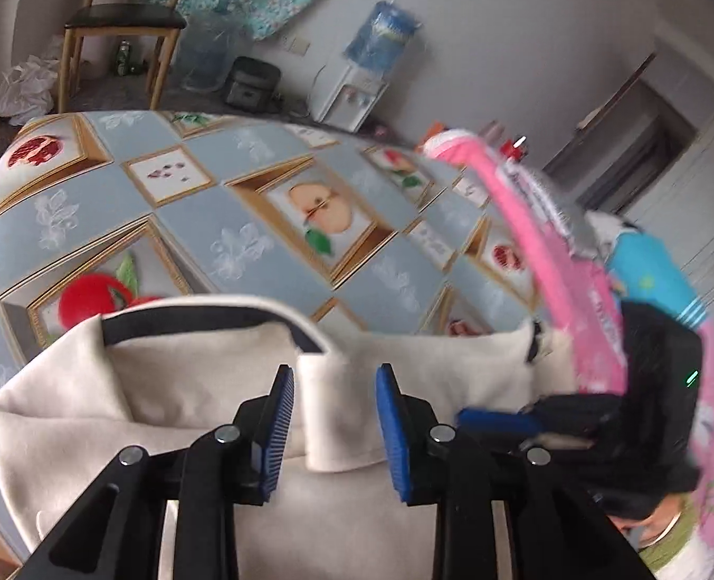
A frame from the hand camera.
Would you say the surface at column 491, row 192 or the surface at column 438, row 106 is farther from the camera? the surface at column 438, row 106
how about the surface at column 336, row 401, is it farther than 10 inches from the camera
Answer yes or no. no
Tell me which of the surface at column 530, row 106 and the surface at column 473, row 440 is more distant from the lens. the surface at column 530, row 106
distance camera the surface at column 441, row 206 approx. 18.1 inches
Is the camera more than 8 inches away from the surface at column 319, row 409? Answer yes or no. no
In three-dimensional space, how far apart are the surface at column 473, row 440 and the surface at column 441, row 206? approx. 16.9 inches
